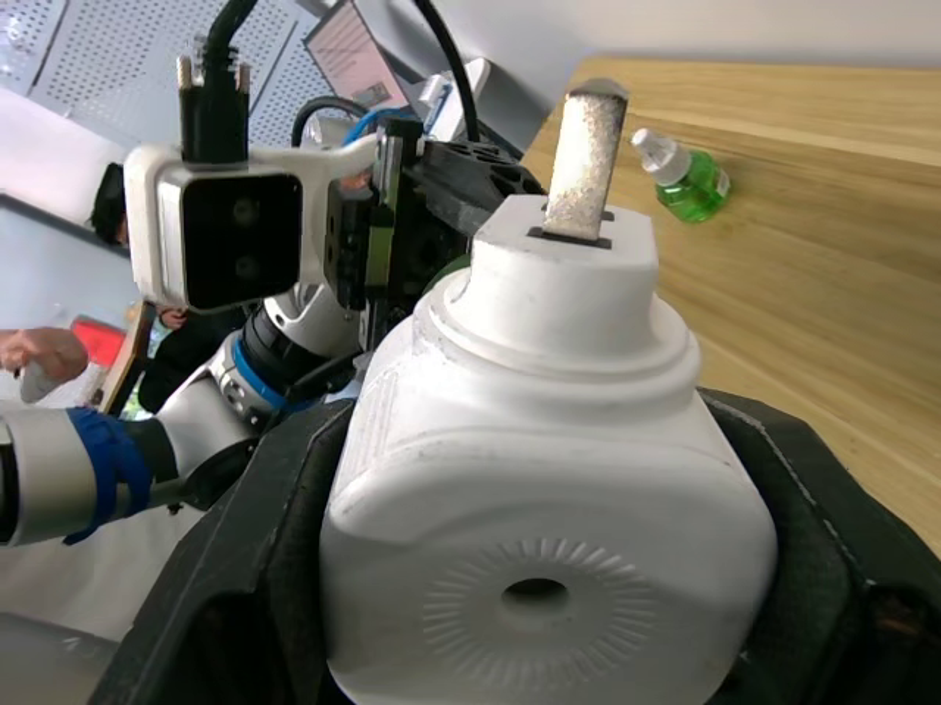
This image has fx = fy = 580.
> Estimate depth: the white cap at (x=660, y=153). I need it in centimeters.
approx. 38.2 centimeters
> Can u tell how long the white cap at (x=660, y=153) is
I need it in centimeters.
approx. 4.4 centimeters
